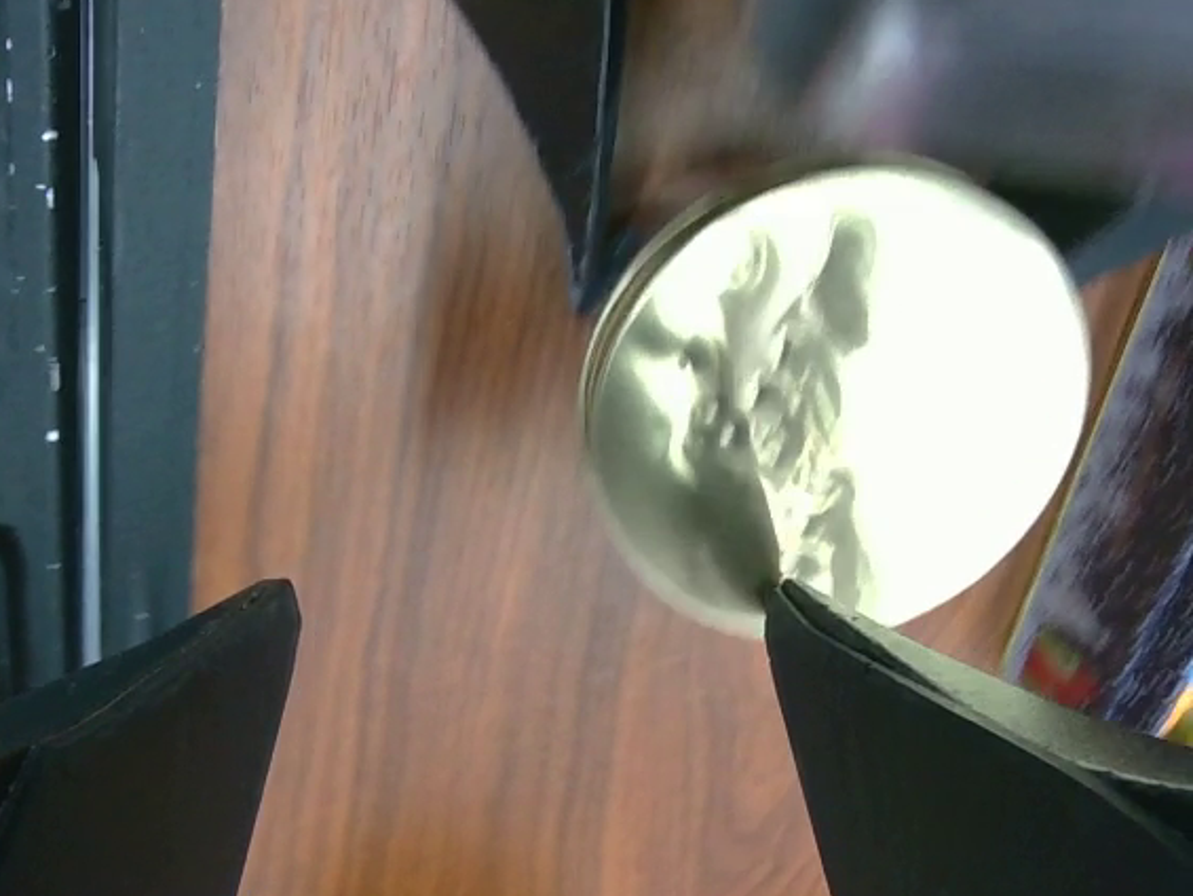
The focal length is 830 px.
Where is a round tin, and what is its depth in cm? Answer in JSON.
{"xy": [835, 389], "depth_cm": 13.4}
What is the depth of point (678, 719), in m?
0.25
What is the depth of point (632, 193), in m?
0.19
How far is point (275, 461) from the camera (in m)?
0.22
